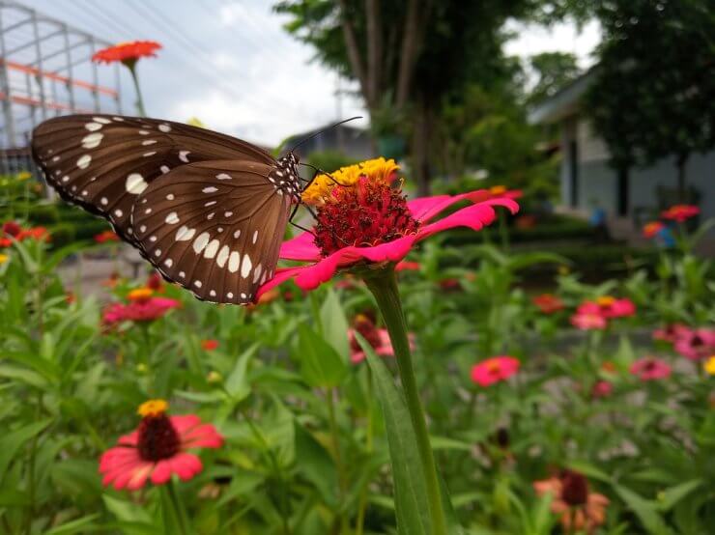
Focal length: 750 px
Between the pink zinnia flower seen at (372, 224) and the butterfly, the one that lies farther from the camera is the butterfly.
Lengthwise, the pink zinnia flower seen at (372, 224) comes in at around 2 inches.
